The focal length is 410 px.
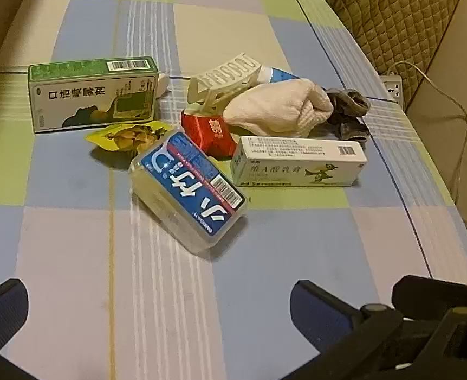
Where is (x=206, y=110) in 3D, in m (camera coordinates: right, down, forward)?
(-0.023, -0.070, 0.354)

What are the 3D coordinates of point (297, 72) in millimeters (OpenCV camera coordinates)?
(81, -141, 475)

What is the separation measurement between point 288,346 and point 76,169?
209 millimetres

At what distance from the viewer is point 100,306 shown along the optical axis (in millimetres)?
246

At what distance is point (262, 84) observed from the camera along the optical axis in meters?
0.378

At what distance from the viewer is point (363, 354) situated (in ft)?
0.250

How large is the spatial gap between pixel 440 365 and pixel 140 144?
28.2 cm

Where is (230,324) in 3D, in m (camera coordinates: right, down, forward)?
(0.000, 0.090, 0.265)

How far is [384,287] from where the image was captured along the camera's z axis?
32.1 centimetres

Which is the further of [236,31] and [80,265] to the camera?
[236,31]

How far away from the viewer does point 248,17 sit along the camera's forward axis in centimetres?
52.7

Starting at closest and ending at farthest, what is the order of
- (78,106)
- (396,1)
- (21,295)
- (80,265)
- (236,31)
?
1. (21,295)
2. (80,265)
3. (78,106)
4. (236,31)
5. (396,1)

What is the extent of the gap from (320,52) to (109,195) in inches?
14.22

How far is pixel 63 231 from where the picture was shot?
0.880 ft

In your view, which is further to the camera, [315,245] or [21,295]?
[315,245]

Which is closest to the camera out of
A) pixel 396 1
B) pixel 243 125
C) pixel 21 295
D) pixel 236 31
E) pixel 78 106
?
pixel 21 295

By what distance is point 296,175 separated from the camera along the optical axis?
344 millimetres

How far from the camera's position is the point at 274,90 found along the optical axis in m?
0.358

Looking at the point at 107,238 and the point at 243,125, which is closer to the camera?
the point at 107,238

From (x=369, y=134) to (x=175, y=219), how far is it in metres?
0.232

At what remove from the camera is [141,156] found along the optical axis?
0.270m

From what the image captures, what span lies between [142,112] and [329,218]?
0.616 ft
